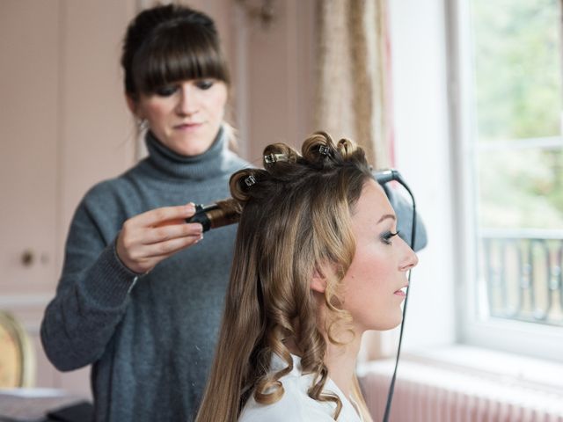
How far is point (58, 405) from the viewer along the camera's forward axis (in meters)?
2.32

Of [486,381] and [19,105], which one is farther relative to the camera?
[19,105]

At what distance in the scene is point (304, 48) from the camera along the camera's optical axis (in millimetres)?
3033

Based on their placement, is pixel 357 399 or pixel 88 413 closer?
pixel 357 399

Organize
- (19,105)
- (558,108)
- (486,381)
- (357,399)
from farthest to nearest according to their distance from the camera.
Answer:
(19,105) > (558,108) > (486,381) > (357,399)

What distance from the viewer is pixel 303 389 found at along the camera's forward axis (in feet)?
3.29

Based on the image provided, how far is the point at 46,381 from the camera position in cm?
319

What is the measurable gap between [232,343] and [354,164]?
357mm

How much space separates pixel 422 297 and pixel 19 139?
196cm

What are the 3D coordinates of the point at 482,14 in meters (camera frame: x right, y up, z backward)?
(0.80, 0.78, -2.74)

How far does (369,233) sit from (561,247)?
5.81ft

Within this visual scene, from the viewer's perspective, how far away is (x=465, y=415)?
2.05 meters

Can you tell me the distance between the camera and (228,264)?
1463 millimetres

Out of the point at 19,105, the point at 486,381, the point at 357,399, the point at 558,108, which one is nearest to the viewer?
the point at 357,399

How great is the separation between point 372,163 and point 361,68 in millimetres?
363

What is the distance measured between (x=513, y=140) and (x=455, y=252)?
0.51 metres

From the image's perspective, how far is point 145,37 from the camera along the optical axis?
142cm

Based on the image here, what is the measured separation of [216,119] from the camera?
1.45m

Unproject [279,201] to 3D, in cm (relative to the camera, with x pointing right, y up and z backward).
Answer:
(0, 1, -109)

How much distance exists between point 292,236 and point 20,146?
248cm

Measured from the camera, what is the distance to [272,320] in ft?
3.49

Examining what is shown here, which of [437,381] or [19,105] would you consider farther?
[19,105]

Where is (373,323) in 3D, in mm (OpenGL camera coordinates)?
(145, -177, -1080)
